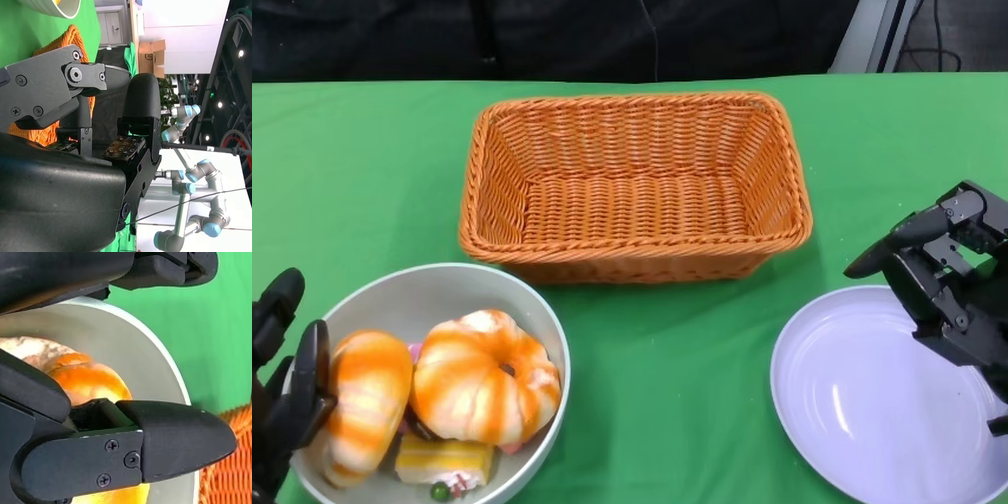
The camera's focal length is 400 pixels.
point x=245, y=363 camera depth = 51 cm
point x=182, y=310 camera distance = 38 cm
distance point x=182, y=310 to point x=149, y=318 = 5 cm
